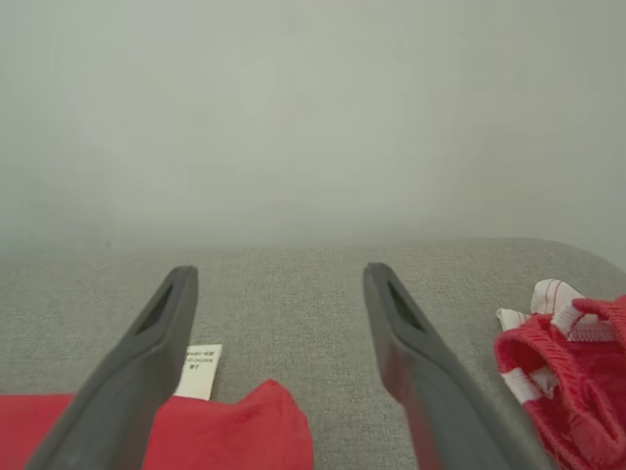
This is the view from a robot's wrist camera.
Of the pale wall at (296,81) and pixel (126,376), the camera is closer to pixel (126,376).
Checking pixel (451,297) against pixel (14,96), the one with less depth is pixel (451,297).
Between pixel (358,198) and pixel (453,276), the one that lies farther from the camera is pixel (358,198).
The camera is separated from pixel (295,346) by 255 millimetres.
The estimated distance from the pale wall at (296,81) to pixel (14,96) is 286 millimetres.
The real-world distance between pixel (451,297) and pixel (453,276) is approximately 26 millimetres.
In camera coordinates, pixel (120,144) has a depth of 449 millimetres.
